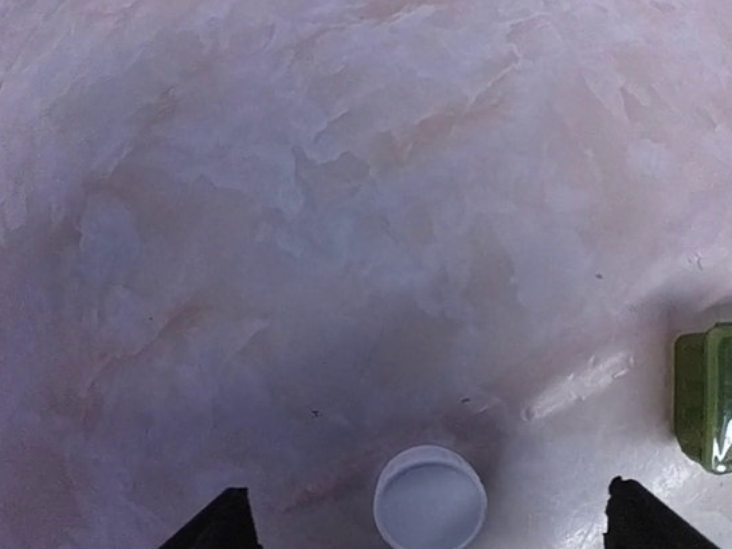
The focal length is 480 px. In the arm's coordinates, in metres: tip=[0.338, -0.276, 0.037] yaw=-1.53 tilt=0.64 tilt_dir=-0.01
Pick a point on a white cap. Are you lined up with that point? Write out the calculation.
White cap: pixel (430, 502)
Spot straight below the gripper: (427, 492)
Error right in the picture ≈ 0.001 m
Error up in the picture ≈ -0.002 m
Picture right, in the arm's axes = (cos(yaw), sin(yaw)) = (cos(-1.53), sin(-1.53)) = (0.041, -0.999)
Picture up, in the arm's axes = (-sin(yaw), cos(yaw)) = (0.999, 0.041)
Move = error right × picture right + error up × picture up = 0.001 × (0.041, -0.999) + (-0.002) × (0.999, 0.041) = (-0.002, -0.001) m
New position = tip + move = (0.338, -0.276) + (-0.002, -0.001) = (0.336, -0.277) m
Length of the move = √((-0.002)² + (-0.001)²) = 0.002 m
Lined up (within 0.02 m)? 0.002 < 0.02, so yes
